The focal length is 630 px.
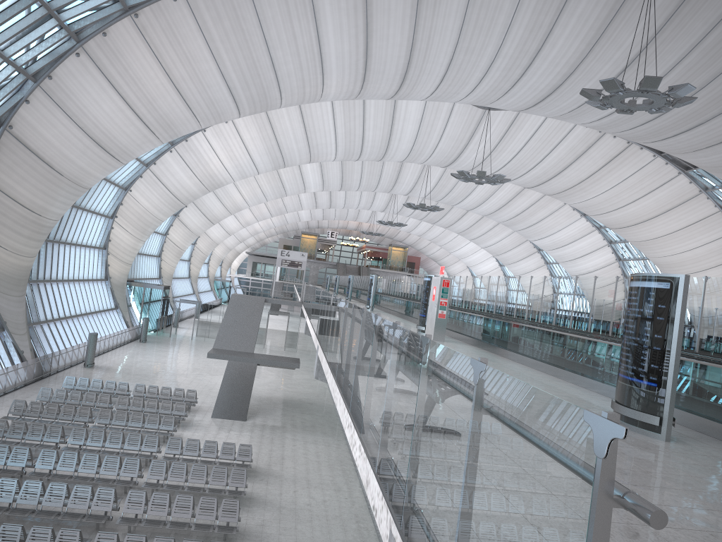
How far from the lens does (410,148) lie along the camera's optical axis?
47641 mm

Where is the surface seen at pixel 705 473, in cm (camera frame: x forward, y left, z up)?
(570, -314, -184)

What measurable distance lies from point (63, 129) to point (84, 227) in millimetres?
14726

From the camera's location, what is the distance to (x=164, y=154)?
42210mm

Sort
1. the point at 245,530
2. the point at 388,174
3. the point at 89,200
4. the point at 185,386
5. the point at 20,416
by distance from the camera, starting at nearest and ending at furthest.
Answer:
1. the point at 245,530
2. the point at 20,416
3. the point at 185,386
4. the point at 89,200
5. the point at 388,174

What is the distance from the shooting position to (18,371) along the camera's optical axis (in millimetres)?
26749

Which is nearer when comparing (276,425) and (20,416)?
(20,416)

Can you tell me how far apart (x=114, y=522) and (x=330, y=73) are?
21125mm

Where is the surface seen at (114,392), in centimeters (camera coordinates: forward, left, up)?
(2669, 1052, -519)

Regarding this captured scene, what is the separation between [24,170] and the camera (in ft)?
86.5

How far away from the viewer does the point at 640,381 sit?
24.1 feet

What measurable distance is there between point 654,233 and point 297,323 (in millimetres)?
29930

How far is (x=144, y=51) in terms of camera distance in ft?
81.1

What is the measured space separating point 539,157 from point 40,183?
33807mm

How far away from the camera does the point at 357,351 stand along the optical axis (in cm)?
625

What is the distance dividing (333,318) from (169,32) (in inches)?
747

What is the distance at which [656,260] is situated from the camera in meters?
53.5

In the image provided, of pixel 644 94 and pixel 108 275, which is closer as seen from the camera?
pixel 644 94

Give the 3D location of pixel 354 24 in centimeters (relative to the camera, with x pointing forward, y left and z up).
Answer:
(2590, 28, 1021)

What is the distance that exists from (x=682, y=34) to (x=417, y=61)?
11146 millimetres

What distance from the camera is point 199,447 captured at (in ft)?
64.0

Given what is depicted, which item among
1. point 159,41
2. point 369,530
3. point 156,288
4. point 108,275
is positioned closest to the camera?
point 369,530
